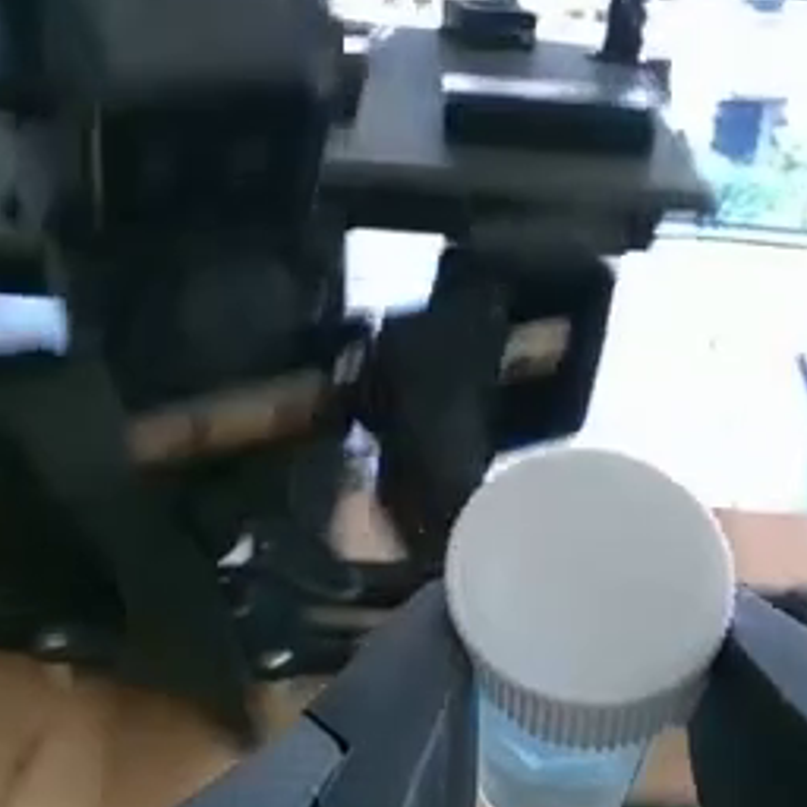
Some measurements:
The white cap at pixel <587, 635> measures 2.5 cm across.
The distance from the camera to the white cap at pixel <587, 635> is 8.8 cm.
